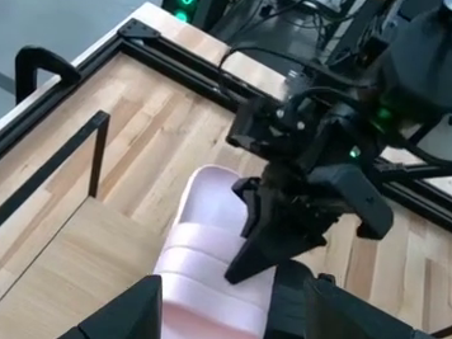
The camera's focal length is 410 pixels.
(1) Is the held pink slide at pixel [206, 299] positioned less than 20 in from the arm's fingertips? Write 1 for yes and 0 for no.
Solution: 1
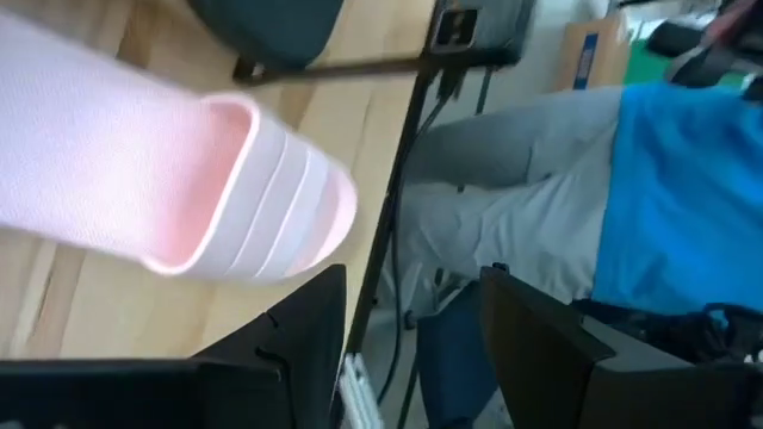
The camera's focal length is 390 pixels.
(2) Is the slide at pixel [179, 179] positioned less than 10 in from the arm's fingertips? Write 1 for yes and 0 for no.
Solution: 1
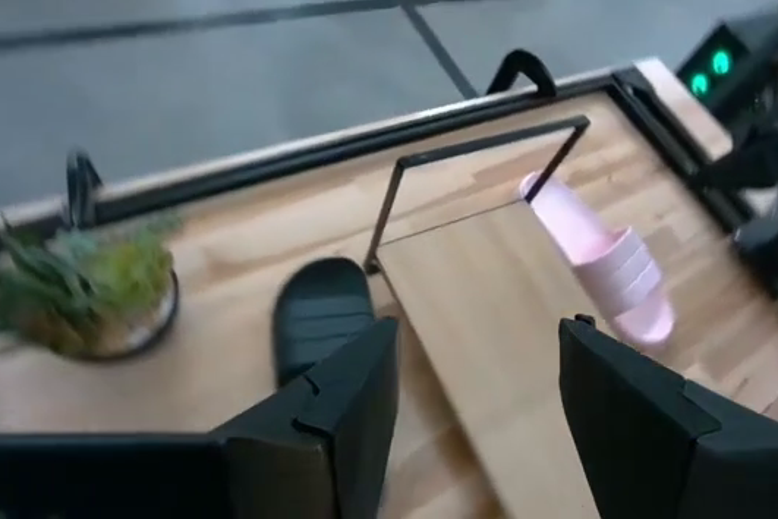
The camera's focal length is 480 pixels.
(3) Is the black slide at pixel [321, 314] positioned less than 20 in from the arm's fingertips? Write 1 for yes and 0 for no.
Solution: 1
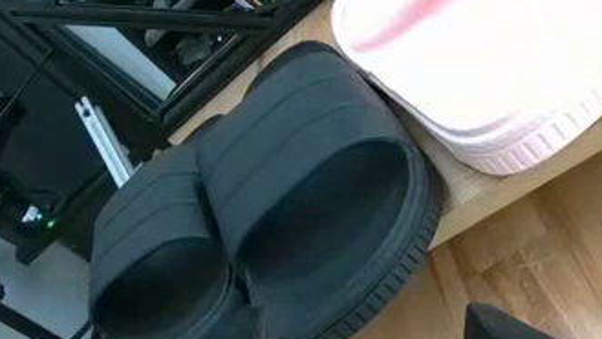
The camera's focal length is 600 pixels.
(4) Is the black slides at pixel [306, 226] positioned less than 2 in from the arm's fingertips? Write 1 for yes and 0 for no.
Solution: 0
